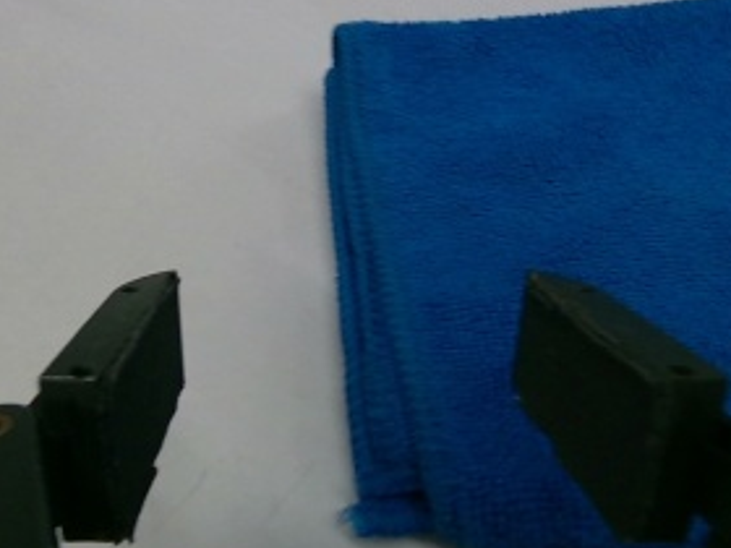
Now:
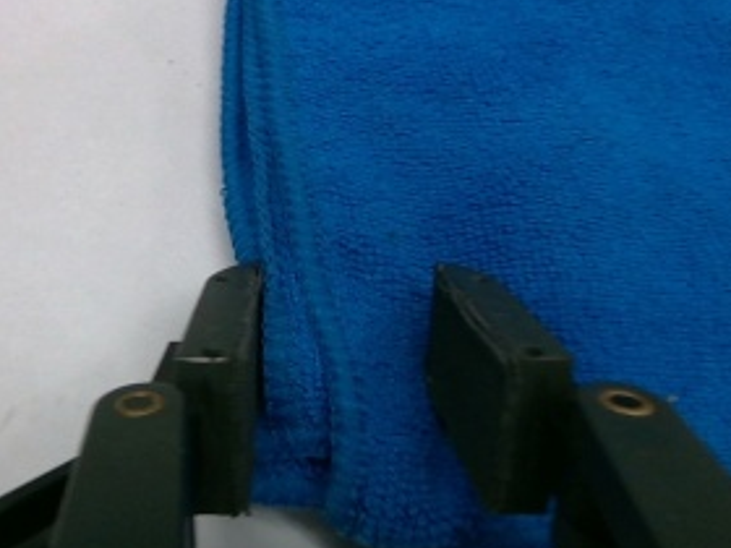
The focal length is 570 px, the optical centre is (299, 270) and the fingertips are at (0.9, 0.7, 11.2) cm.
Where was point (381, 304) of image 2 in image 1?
[466, 355]
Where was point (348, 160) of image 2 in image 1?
[433, 242]
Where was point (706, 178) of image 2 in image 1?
out of view
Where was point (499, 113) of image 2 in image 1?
[561, 188]
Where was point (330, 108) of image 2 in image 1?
[414, 202]
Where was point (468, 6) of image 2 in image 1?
[525, 97]
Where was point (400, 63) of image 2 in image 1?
[470, 155]
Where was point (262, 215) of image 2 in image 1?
[364, 304]
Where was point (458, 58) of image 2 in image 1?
[519, 144]
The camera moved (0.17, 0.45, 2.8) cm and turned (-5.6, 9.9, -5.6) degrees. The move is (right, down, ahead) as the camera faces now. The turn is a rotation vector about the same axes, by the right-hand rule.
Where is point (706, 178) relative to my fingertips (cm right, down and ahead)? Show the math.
Same point in image 1: out of view, so can't triangulate
Depth by eye ≈ 12.4 cm
Right of the camera = (x - centre x) × depth / focal length = (706 - 299) × 12.4 / 570 = 8.9 cm
Down from the camera = (y - centre y) × depth / focal length = (178 - 270) × 12.4 / 570 = -2.0 cm
Offset = (right, down, depth) - fingertips = (8.9, -2.0, 12.4) - (0.9, 0.7, 11.2) = (8.0, -2.7, 1.2) cm
Would the fingertips close on that exact spot? no
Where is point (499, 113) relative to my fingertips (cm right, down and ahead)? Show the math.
Same point in image 1: (561, 188)
Lens distortion: small
Without the rotation = (561, 188) rotated by (5.6, -9.9, 5.6) degrees = (462, 157)
Parallax in y = 157 - 113 = 44 px
Pixels from centre = 157 - 270 = -113 px
Depth = (focal length × move down - pixels from centre × move ahead) / parallax = (570 × 0.45 - (-113) × 2.8) / 44 = (256.5 - (-316.4)) / 44 = 572.9 / 44 = 13.0 cm
Right of the camera = (x - centre x) × depth / focal length = (499 - 299) × 13.0 / 570 = 4.6 cm
Down from the camera = (y - centre y) × depth / focal length = (113 - 270) × 13.0 / 570 = -3.6 cm
Offset = (right, down, depth) - fingertips = (4.6, -3.6, 13.0) - (0.9, 0.7, 11.2) = (3.7, -4.3, 1.8) cm
Would the fingertips close on that exact spot? no
